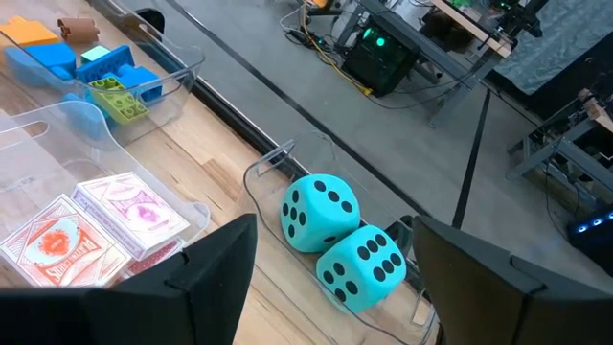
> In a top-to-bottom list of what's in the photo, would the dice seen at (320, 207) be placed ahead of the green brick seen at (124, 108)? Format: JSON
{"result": "no"}
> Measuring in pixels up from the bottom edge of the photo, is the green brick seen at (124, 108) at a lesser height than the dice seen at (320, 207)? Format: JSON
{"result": "no"}
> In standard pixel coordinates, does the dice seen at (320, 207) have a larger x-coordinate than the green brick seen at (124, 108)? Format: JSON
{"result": "yes"}
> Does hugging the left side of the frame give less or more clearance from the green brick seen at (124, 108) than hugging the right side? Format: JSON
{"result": "less"}
